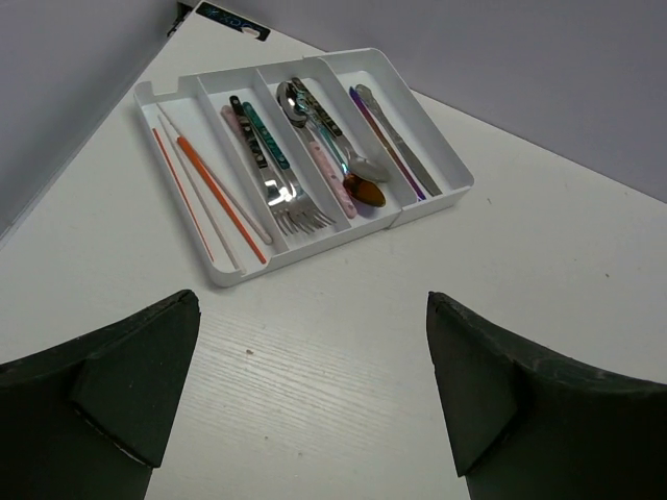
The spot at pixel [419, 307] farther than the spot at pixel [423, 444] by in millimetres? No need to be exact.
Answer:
approx. 72mm
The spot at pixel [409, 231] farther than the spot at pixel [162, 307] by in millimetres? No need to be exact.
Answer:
approx. 403mm
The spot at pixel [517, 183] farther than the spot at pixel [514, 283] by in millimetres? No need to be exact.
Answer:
approx. 95mm
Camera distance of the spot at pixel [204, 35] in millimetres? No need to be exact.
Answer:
approx. 578mm
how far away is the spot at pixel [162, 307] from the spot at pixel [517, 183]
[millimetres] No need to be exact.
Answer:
approx. 627mm
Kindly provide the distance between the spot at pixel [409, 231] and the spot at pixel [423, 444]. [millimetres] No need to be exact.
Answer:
approx. 249mm
